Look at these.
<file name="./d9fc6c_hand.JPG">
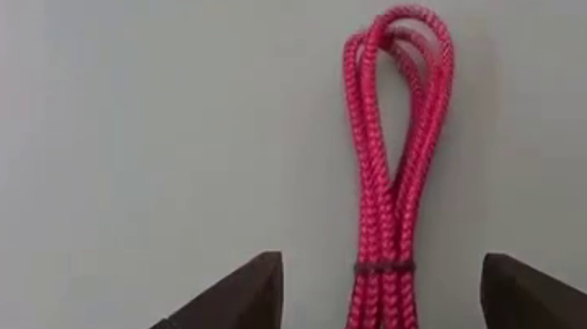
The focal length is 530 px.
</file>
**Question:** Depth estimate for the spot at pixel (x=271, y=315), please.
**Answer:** About 9.2 centimetres

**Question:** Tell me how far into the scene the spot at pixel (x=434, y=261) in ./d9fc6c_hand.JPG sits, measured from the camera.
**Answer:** About 13.4 centimetres

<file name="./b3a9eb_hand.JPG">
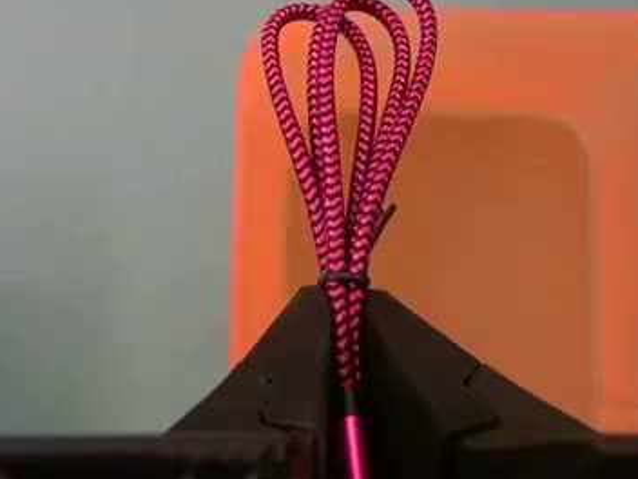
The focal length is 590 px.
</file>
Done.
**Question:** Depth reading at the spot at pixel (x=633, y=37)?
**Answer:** About 23.8 centimetres

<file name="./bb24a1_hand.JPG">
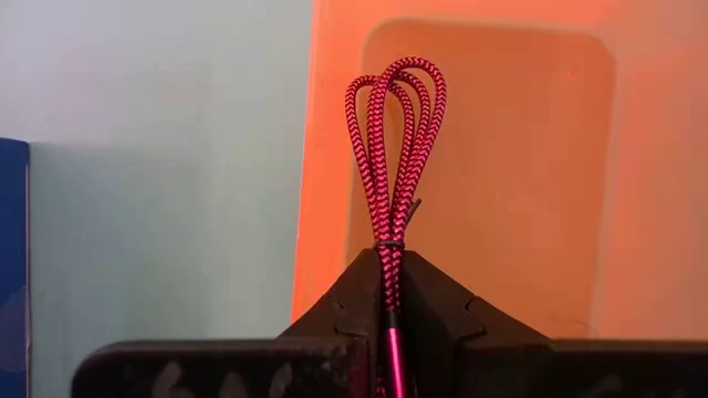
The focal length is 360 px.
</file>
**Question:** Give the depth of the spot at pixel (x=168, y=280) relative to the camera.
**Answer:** About 17.0 centimetres

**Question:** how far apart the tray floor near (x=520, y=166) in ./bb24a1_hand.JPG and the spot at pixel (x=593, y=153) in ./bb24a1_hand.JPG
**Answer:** About 3.5 centimetres

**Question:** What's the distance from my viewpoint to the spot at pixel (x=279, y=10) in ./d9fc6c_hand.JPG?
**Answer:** About 18.7 centimetres

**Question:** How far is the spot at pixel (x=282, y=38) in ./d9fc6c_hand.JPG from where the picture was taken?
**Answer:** About 18.0 centimetres

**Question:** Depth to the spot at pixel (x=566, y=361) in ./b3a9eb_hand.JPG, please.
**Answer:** About 22.3 centimetres

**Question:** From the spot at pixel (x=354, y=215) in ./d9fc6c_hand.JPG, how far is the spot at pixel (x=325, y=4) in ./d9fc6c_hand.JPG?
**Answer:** About 8.4 centimetres

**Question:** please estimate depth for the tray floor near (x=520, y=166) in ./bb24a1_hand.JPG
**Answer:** About 16.7 centimetres

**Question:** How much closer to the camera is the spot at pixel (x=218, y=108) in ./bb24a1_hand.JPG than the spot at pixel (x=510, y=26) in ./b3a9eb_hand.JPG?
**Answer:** 6.7 centimetres

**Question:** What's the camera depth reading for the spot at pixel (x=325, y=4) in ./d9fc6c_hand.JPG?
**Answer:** About 18.7 centimetres

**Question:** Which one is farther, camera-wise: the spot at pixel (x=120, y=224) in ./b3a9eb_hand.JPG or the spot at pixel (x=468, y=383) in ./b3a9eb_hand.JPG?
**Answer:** The spot at pixel (x=120, y=224) in ./b3a9eb_hand.JPG

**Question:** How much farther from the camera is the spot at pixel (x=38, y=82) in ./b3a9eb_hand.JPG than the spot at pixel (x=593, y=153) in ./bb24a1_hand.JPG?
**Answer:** 6.5 centimetres

